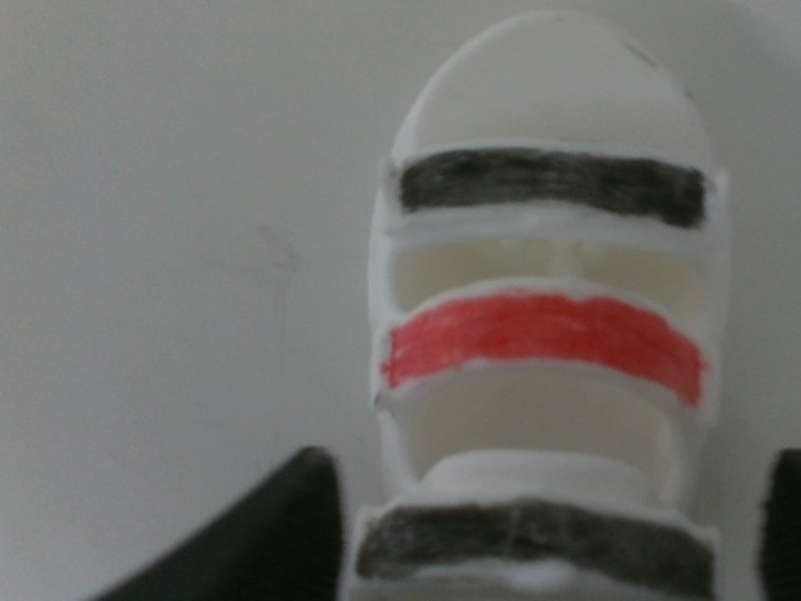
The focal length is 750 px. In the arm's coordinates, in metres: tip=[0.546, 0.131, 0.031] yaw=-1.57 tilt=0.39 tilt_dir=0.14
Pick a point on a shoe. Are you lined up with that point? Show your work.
Shoe: pixel (546, 336)
Where the gripper would land: (556, 500)
Offset right in the picture ≈ -0.001 m
Offset up in the picture ≈ 0.026 m
Picture right, in the arm's axes = (cos(yaw), sin(yaw)) = (cos(-1.57), sin(-1.57)) = (0.001, -1.000)
Picture up, in the arm's axes = (-sin(yaw), cos(yaw)) = (1.000, 0.001)
Move = offset right * picture right + offset up * picture up = -0.001 * (0.001, -1.000) + 0.026 * (1.000, 0.001) = (0.026, 0.001) m
Goal = tip + move = (0.546, 0.131) + (0.026, 0.001) = (0.572, 0.132) m
Distance to move = sqrt(0.026^2 + 0.001^2) = 0.026 m
Lined up (within 0.02 m)? 0.026 >= 0.02, so no
